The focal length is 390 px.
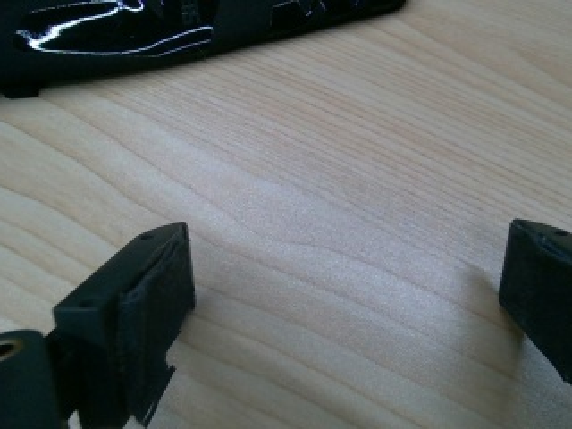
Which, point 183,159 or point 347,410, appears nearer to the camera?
point 347,410

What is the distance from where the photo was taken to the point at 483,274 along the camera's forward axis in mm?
102

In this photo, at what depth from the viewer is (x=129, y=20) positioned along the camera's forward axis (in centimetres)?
14.3

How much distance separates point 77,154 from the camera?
129 millimetres

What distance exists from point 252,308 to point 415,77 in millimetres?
100

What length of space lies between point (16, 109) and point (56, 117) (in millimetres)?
15

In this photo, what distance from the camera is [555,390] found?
88 mm

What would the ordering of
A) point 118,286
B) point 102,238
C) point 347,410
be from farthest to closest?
point 102,238
point 347,410
point 118,286

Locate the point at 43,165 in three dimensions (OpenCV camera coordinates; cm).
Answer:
(-7.6, -1.6, 12.8)

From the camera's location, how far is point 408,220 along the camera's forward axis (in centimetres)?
11.1

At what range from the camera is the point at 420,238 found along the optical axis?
0.354 ft

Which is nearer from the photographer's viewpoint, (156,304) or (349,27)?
(156,304)

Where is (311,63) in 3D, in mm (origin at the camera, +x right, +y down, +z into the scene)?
(10, -56, 144)

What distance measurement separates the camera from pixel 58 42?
0.454 feet

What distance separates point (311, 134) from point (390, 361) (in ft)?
0.241

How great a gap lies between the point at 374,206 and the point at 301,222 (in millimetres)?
22

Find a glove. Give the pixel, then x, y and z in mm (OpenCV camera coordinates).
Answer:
(158, 31), at (-46, -66, 143)

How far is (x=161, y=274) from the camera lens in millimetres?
73
